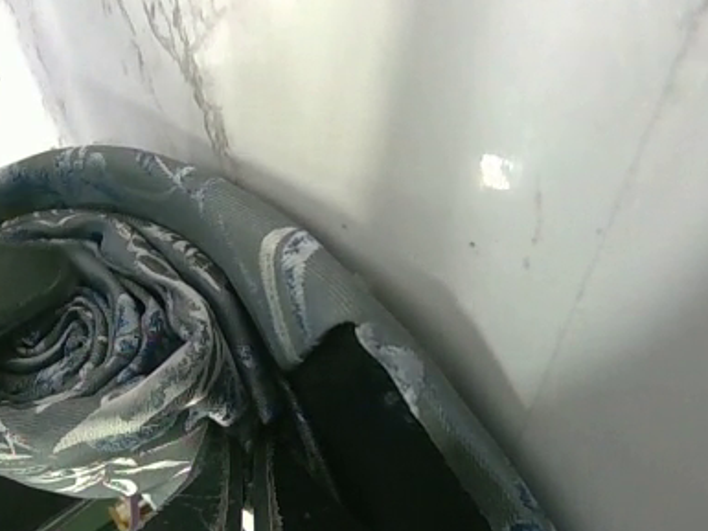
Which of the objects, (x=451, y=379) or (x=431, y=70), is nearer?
(x=431, y=70)

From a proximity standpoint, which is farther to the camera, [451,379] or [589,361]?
[451,379]

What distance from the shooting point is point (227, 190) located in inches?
4.21

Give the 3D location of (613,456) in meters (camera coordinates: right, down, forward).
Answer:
(0.023, 0.017, 0.067)

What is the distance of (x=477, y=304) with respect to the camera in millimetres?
73

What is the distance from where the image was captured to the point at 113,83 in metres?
0.135

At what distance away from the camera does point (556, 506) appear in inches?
3.13

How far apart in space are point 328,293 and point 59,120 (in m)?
0.132

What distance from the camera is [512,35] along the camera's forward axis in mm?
53

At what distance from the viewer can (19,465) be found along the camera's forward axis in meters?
0.116

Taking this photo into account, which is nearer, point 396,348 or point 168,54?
point 396,348

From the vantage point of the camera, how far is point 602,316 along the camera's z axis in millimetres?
60

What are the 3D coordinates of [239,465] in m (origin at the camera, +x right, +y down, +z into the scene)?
(-0.018, 0.032, 0.111)

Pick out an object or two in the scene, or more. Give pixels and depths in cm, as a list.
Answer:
- spiral roll (103, 368): 11.7 cm

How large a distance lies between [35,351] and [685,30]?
0.378 ft

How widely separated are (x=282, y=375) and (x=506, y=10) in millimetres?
66

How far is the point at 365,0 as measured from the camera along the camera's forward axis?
64 mm

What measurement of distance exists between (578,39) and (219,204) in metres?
0.067
